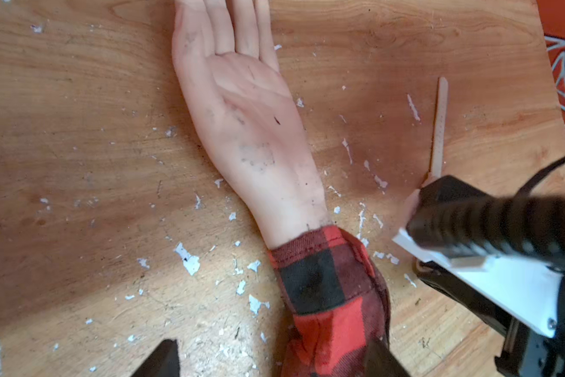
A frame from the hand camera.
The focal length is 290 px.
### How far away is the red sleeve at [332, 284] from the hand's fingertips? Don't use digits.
Three inches

